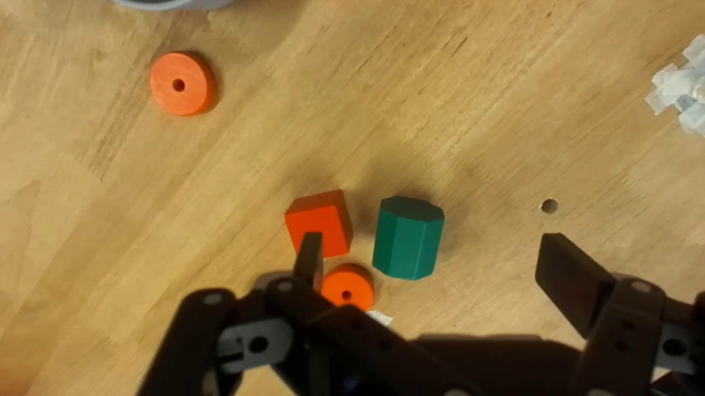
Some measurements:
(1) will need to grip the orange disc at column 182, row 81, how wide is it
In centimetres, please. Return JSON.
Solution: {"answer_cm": 3.8}
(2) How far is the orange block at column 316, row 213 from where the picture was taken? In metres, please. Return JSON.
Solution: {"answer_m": 0.233}
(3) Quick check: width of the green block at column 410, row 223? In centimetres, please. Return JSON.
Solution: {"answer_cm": 3.6}
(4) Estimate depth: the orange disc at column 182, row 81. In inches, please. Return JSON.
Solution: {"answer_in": 9.4}
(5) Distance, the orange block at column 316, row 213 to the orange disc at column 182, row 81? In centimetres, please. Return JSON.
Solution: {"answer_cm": 11.2}
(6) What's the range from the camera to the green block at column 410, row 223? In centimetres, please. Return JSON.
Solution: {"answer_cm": 22.0}
